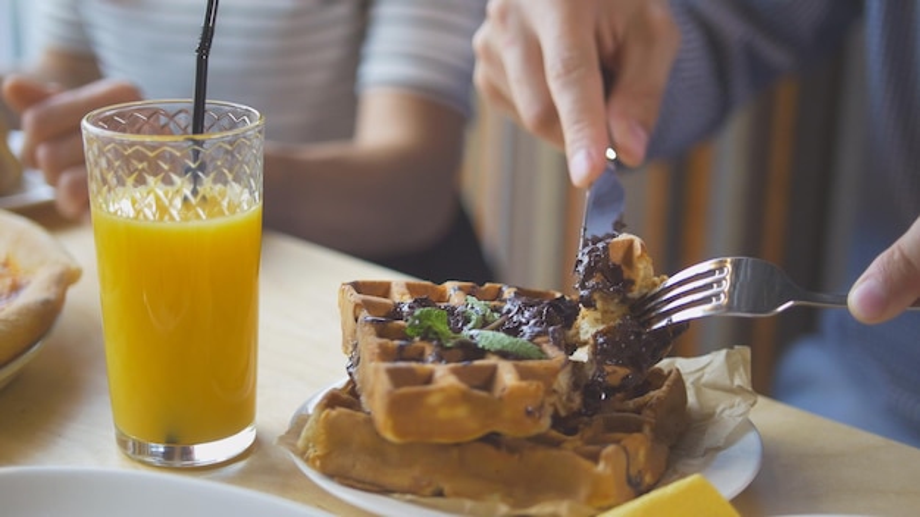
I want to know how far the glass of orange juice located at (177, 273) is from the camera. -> 61.4cm
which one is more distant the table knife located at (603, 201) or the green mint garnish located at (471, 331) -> The table knife
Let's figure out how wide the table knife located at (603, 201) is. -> 1.6cm
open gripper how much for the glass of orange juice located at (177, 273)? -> 5.9cm
